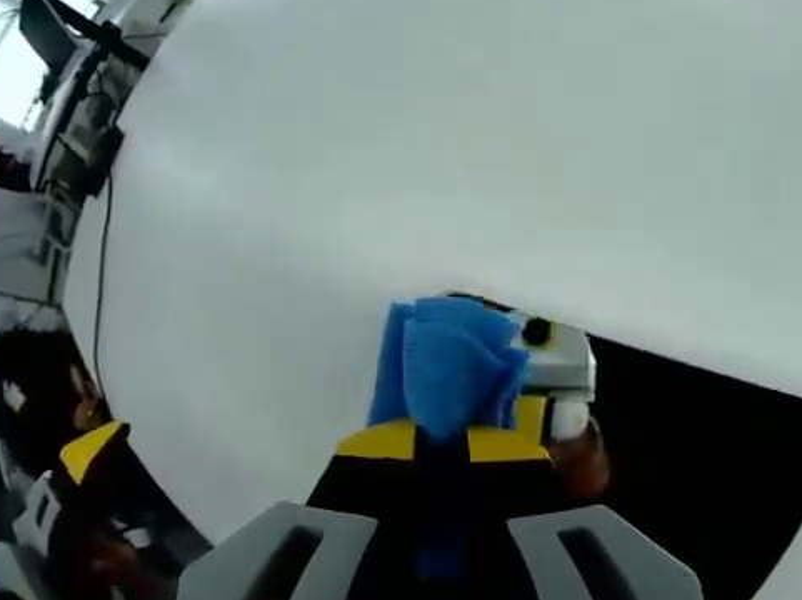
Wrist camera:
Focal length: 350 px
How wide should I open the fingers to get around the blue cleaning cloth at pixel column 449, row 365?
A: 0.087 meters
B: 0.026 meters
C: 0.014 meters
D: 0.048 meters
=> D
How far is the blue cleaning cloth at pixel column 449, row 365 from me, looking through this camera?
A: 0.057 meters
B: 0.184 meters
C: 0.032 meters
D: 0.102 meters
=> D
